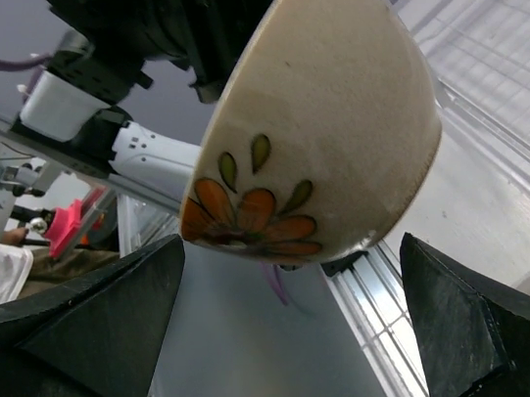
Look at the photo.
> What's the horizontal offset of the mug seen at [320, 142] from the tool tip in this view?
10mm right, approximately.
